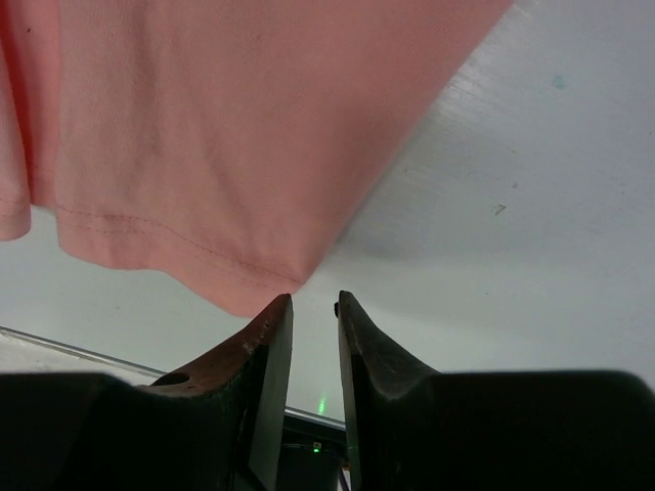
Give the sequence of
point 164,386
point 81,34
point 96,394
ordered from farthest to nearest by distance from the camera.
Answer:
point 81,34, point 164,386, point 96,394

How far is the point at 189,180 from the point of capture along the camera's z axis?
142 mm

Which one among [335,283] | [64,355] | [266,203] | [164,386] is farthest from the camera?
[64,355]

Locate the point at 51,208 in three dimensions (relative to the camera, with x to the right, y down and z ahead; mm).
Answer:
(-112, -16, 162)

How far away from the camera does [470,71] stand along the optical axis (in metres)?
0.102

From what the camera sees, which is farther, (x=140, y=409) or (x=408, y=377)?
(x=408, y=377)

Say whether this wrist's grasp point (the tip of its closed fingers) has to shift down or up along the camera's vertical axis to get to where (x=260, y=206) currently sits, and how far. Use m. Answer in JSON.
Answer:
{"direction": "up", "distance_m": 0.035}

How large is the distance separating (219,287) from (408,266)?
0.079m

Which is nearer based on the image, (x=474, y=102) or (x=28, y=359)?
(x=474, y=102)

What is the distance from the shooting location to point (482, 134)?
11.5 centimetres

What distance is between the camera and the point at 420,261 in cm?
16.1

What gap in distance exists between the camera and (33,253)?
19.3cm

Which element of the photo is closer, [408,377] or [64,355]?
[408,377]

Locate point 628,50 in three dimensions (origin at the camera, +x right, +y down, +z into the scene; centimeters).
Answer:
(7.0, -4.6, 9.3)

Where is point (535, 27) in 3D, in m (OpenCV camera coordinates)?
(0.048, -0.051, 0.092)

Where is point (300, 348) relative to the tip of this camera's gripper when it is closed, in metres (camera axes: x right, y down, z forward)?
(-0.012, 0.038, 0.084)

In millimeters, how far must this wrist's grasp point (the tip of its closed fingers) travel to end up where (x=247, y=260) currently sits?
34

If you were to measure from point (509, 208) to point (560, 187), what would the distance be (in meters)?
0.016

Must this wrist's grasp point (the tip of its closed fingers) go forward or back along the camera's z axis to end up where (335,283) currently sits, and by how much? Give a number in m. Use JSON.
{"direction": "forward", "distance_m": 0.031}

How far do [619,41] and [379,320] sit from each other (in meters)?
0.142

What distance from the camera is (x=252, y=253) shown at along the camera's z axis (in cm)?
16.1

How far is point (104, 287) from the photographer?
210 mm

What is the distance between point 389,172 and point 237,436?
3.52 inches

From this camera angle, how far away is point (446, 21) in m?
0.093

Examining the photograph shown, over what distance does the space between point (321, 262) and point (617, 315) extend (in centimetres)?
12.9

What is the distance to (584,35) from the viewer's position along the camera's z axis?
3.63 inches

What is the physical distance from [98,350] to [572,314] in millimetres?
286
